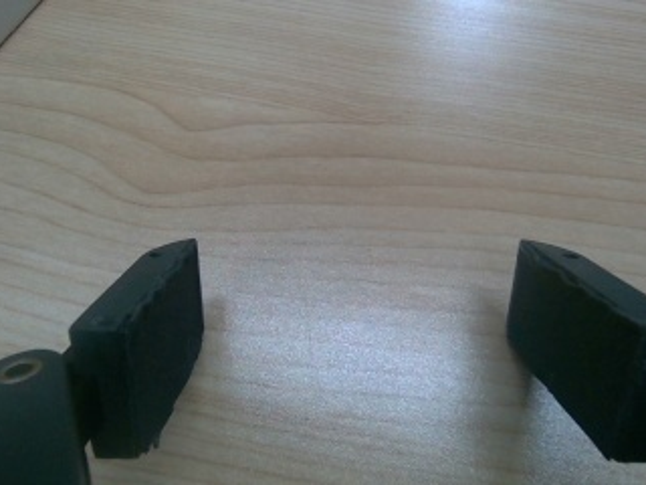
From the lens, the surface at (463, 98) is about 0.145 metres away.
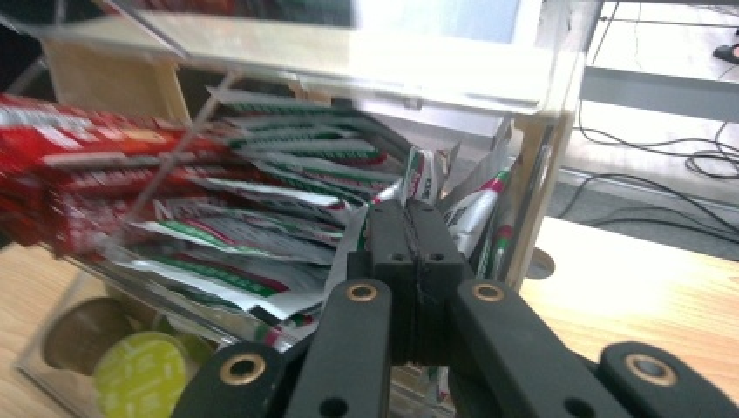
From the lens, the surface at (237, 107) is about 0.159 metres away.
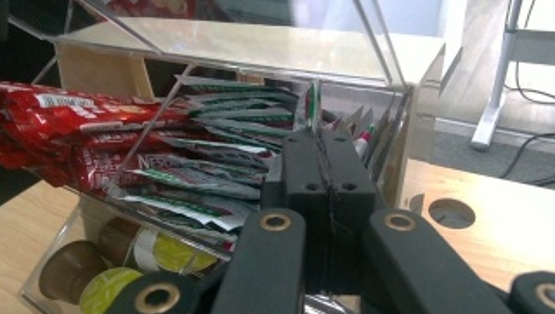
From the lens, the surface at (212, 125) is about 0.216 metres away.
